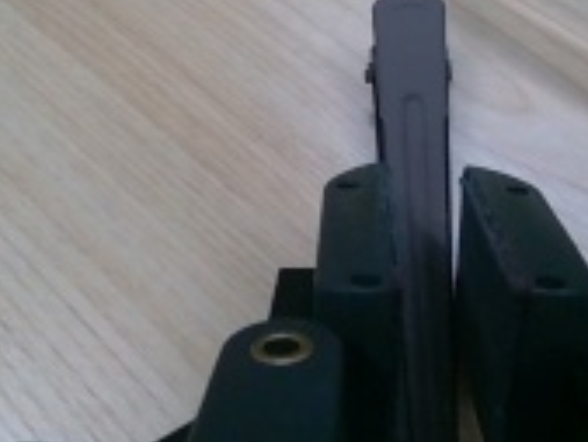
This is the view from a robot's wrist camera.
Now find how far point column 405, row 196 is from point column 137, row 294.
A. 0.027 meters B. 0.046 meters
B. 0.046 meters
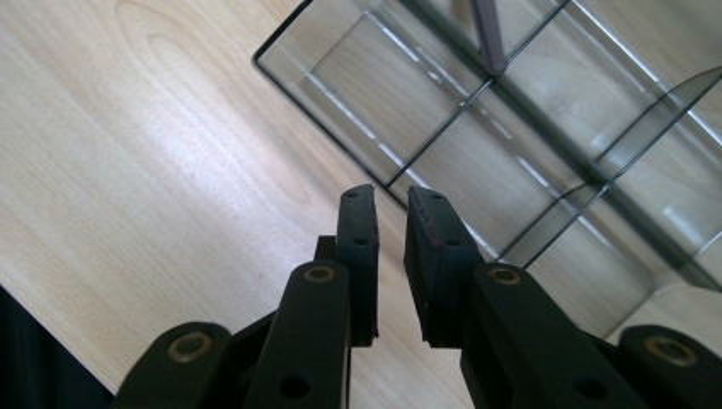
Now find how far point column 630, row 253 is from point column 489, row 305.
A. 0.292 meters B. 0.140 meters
B. 0.140 meters
